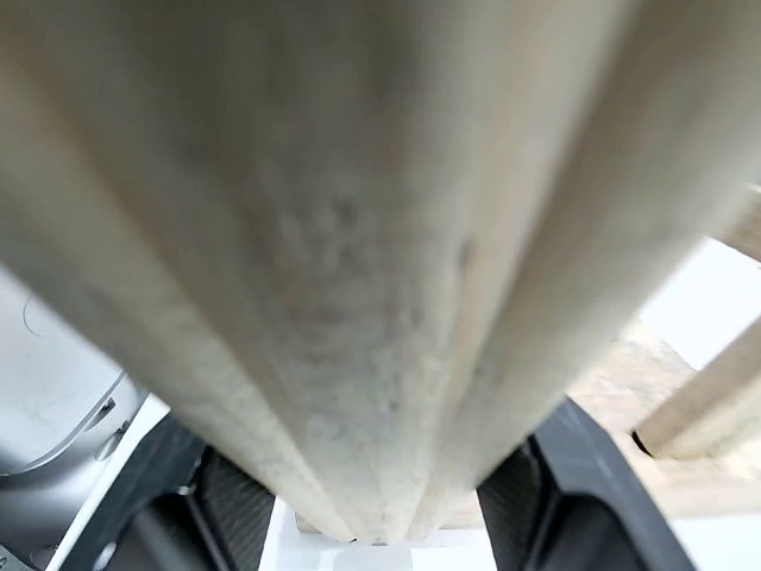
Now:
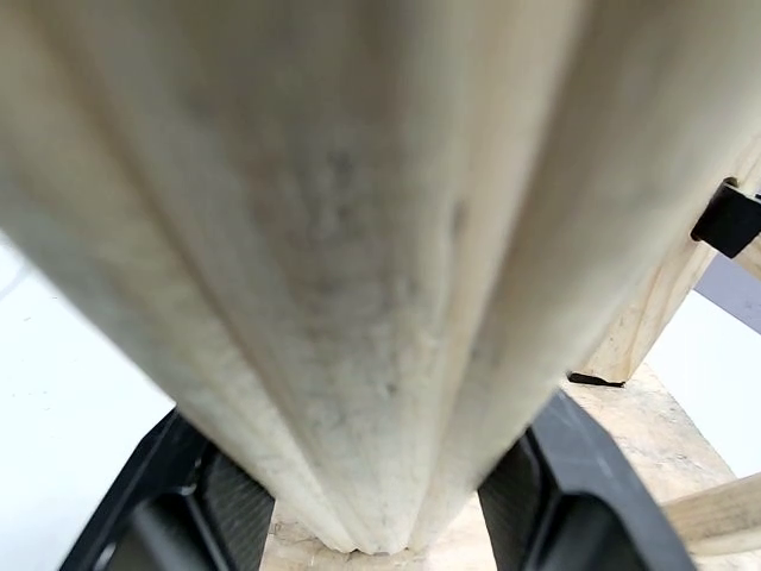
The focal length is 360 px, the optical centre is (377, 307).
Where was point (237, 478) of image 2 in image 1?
on the gripper
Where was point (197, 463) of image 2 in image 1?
on the gripper
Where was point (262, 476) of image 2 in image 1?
on the gripper
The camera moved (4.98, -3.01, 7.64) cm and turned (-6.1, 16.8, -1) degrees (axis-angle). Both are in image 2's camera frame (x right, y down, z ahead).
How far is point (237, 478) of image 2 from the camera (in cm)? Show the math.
Match in image 1: it moves with the camera, so can't triangulate
Depth by eye ≈ 6.3 cm
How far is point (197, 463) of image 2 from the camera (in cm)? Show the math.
Match in image 1: it moves with the camera, so can't triangulate
Depth by eye ≈ 5.8 cm
